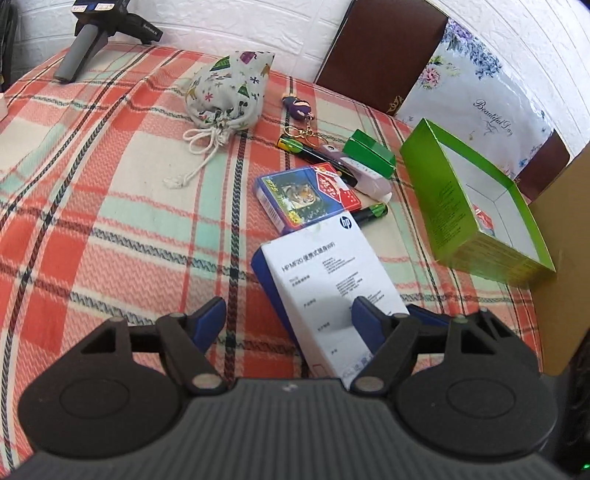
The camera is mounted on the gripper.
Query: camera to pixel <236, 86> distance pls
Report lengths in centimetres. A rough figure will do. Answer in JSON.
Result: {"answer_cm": 23}
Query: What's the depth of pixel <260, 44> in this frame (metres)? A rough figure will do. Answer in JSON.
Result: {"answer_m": 0.39}
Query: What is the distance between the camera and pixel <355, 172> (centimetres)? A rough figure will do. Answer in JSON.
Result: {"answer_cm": 27}
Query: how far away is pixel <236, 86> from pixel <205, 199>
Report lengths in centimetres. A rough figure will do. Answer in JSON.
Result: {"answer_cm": 12}
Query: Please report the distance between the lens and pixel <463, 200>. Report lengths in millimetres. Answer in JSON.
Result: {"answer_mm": 245}
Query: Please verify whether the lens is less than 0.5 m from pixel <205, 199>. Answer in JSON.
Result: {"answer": true}
